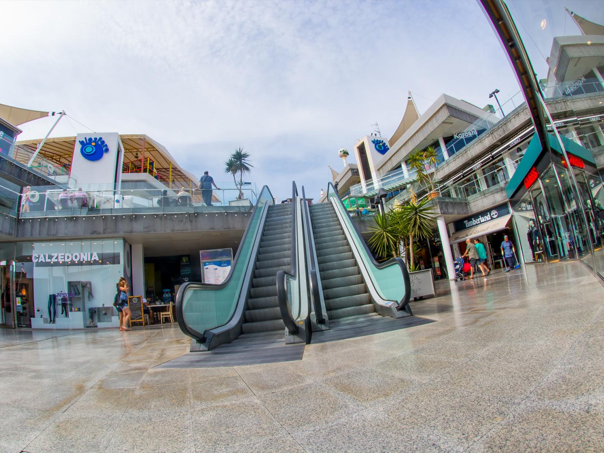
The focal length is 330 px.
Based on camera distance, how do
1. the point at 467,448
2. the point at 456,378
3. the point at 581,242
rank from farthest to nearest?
the point at 581,242
the point at 456,378
the point at 467,448

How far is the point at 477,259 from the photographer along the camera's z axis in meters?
12.7

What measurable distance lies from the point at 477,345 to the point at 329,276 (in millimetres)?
4867

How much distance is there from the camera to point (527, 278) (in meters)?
7.69

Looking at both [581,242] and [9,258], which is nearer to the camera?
[581,242]

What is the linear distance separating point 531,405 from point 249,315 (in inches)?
205

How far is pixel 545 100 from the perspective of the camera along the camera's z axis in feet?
13.4

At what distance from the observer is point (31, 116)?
25.1m

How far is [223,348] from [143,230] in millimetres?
9655

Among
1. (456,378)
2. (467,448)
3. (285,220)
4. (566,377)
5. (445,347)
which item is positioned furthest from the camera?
(285,220)

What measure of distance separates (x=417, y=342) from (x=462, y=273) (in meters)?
12.5

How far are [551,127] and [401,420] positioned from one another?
15.4 feet

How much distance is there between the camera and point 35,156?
1911cm

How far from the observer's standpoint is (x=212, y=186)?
14163 mm

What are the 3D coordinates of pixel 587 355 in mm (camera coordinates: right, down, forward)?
(1650, 749, 1892)

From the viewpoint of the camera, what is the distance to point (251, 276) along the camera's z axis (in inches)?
290

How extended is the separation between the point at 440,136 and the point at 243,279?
21589mm

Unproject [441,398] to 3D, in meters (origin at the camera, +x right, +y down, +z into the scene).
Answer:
(0.76, 0.94, 1.80)

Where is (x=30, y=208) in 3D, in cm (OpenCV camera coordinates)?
(-1016, -67, 1237)

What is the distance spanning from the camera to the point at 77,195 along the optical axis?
1286cm

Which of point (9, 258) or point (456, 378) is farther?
point (9, 258)

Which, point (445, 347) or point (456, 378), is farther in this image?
point (445, 347)

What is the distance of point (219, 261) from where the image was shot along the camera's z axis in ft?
43.3
